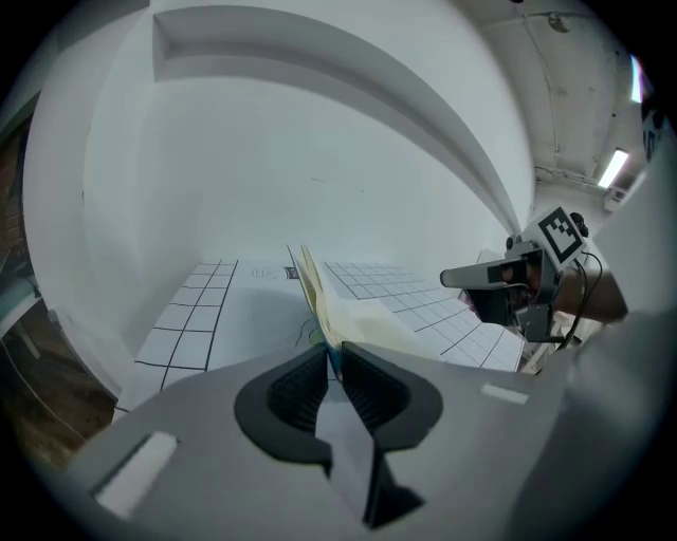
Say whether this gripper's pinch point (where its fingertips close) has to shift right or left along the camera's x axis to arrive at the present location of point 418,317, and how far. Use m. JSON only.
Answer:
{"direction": "right", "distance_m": 0.189}

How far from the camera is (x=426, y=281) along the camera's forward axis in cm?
62.3

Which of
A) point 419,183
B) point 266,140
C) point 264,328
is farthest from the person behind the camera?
point 419,183

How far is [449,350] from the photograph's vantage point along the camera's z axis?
25.9 centimetres

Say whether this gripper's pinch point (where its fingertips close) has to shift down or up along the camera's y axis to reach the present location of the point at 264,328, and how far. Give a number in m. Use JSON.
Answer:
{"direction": "down", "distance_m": 0.044}

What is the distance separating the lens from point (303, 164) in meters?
0.437

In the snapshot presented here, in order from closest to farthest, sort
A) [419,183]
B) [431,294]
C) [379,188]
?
[431,294] → [379,188] → [419,183]

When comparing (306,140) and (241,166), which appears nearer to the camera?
(241,166)

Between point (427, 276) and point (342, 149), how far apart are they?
34.99 inches

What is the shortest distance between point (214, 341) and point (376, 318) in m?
0.291

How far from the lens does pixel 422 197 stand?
0.693 m

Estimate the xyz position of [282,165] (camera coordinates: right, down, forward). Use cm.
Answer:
(-16.3, -31.1, 41.5)

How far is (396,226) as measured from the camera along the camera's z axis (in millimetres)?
690

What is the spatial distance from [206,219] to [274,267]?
253 millimetres

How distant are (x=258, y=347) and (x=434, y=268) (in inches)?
42.55

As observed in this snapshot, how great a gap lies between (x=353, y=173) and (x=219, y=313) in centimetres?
56.7

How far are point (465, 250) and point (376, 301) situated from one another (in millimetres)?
1240

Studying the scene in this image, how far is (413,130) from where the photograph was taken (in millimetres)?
532

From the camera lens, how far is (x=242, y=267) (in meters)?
0.421

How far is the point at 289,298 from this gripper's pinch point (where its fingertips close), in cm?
25.3

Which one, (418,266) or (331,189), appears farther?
(418,266)

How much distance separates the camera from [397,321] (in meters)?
0.324

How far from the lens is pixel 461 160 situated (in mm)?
725

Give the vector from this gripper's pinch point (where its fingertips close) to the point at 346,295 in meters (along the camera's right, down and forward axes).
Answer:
(0.014, 0.013, 0.287)

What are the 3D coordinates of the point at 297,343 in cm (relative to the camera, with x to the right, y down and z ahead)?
(-6.1, 11.5, 22.8)

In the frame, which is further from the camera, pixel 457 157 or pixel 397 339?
pixel 457 157

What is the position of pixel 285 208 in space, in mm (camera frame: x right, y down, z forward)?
(-164, -190, 470)
